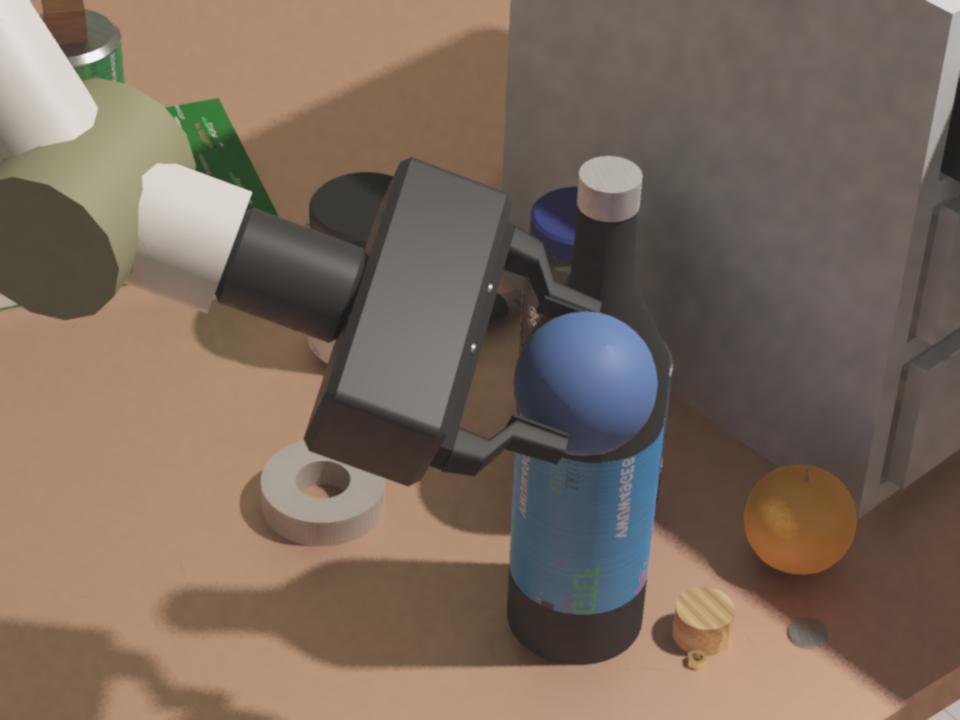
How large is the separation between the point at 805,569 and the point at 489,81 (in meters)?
0.545

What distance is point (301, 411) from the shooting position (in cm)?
141.4

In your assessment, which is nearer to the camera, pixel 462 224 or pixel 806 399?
pixel 462 224

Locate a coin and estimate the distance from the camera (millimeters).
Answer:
(808, 633), 1282 millimeters

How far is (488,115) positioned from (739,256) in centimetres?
38.1

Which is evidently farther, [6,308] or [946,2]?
[6,308]

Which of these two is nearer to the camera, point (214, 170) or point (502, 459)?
point (502, 459)

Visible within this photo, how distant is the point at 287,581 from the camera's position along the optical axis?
130.4 cm

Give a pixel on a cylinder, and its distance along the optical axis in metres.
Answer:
(703, 620), 1.261 metres

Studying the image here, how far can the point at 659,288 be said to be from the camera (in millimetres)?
1401

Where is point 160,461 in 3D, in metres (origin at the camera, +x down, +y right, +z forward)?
(0.060, -0.190, 1.376)

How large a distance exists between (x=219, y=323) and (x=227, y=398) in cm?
7.3

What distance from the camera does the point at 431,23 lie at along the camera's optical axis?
1759mm

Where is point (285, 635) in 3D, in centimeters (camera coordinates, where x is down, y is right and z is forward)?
(15.1, -10.7, 127.2)

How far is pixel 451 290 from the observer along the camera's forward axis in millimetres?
1029

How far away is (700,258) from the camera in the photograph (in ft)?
4.462

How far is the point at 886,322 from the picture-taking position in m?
1.265

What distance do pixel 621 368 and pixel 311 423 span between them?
0.140m

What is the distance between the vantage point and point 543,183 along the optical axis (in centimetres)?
144.3
